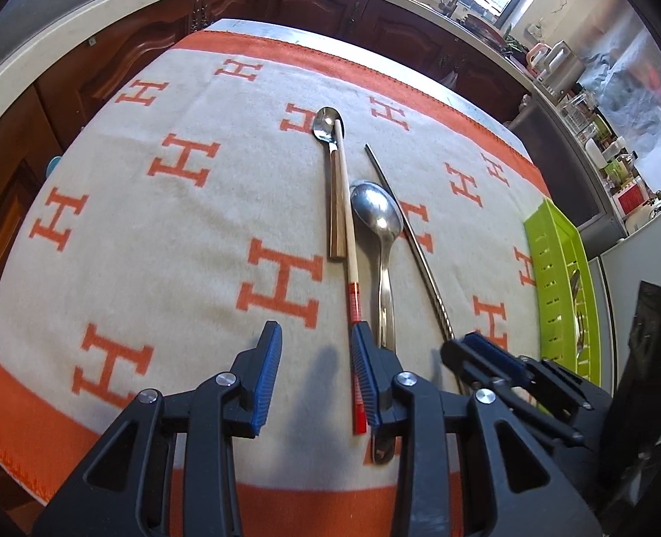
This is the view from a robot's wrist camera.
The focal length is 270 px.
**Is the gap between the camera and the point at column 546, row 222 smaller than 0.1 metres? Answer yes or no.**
no

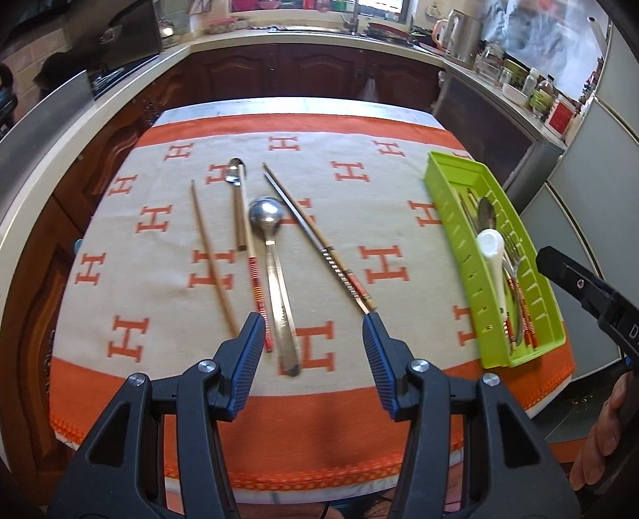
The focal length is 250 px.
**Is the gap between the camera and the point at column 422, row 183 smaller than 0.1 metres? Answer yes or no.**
no

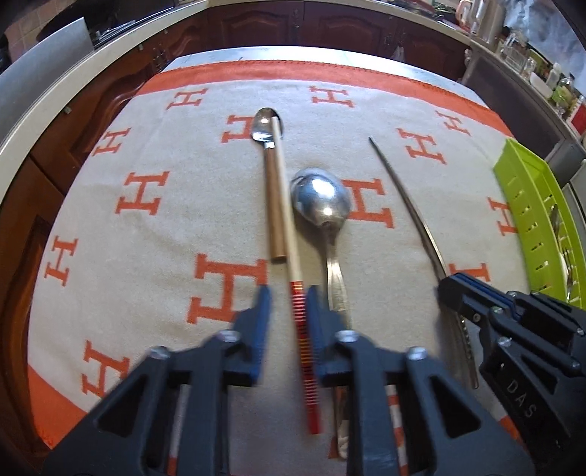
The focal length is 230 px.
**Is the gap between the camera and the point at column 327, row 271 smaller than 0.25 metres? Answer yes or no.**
yes

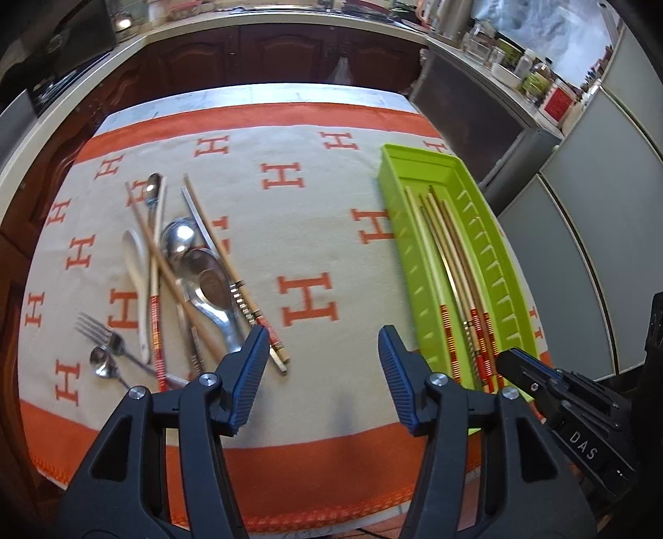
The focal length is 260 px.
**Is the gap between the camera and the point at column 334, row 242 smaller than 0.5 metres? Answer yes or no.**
yes

